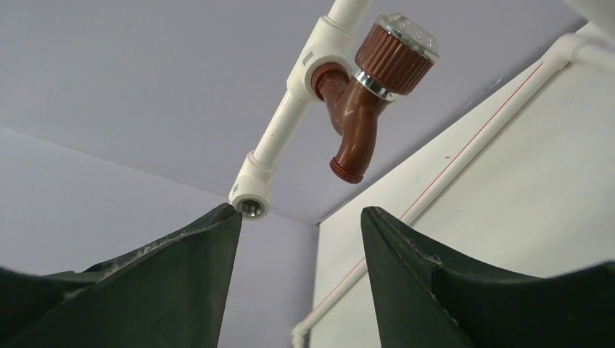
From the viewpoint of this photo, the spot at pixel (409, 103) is 627 millimeters away.
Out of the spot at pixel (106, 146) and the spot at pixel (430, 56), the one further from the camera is the spot at pixel (106, 146).
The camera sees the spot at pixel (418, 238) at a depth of 99 millimeters.
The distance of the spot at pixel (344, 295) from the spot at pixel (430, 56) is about 718 millimeters.
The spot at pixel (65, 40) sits 570 millimeters from the camera.
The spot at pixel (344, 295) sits 769 millimeters from the camera.
